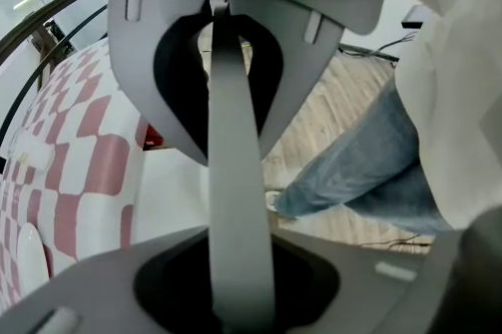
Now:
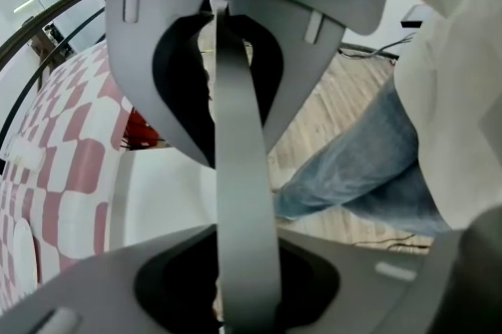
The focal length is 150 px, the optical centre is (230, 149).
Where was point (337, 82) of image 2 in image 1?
[341, 83]
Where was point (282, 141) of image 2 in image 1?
[287, 140]
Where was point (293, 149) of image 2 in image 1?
[300, 148]
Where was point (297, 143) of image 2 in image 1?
[303, 143]
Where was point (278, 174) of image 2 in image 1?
[285, 174]
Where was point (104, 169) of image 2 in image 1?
[128, 168]
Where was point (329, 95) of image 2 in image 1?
[334, 96]
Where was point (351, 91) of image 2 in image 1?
[354, 92]
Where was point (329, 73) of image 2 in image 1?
[333, 74]
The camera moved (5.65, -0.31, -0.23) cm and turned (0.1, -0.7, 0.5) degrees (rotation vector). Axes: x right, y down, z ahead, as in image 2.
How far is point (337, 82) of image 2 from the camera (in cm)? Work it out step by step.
Same point in image 1: (341, 83)
Lens distortion: too large to triangulate
Depth ≈ 115.5 cm
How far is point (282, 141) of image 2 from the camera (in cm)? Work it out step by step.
Same point in image 1: (287, 140)
Lens distortion: small
Without the rotation = (287, 140) rotated by (-0.1, 0.7, -0.5) degrees = (289, 140)
Shift in x = 289 - 282 = 7 px, too small to triangulate
Depth ≈ 95.6 cm
